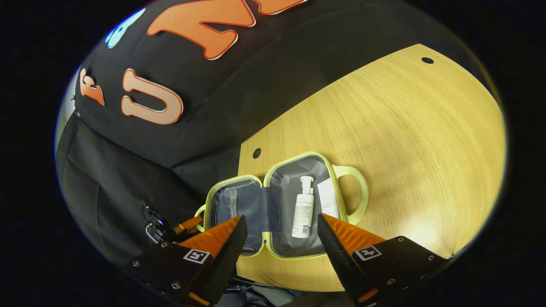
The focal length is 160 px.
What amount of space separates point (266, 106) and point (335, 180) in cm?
40.1

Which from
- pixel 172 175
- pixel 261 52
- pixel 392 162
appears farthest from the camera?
pixel 172 175

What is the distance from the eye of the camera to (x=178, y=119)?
49.4cm

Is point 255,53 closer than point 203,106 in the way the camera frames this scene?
Yes

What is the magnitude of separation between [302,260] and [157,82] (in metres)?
0.754

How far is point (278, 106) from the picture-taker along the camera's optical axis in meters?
0.571

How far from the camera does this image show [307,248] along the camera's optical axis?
0.315 meters

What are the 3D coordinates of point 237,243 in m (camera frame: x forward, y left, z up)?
(0.106, 0.031, -0.087)

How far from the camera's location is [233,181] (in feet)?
1.784

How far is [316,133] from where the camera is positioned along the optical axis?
491 millimetres

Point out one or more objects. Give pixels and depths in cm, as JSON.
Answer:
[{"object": "pump bottle", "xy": [303, 207], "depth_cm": 35.1}, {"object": "table", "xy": [400, 134], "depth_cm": 28.3}, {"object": "suitcase", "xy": [276, 205], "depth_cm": 42.6}]

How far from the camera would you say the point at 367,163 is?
331 mm

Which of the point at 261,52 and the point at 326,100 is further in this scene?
the point at 326,100

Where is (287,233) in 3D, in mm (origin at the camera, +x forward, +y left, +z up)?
(378, -38, -257)

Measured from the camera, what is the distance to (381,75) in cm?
35.9

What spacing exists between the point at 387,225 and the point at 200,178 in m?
0.861

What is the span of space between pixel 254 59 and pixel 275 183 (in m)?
0.435

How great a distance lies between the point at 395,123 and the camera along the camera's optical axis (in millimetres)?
299
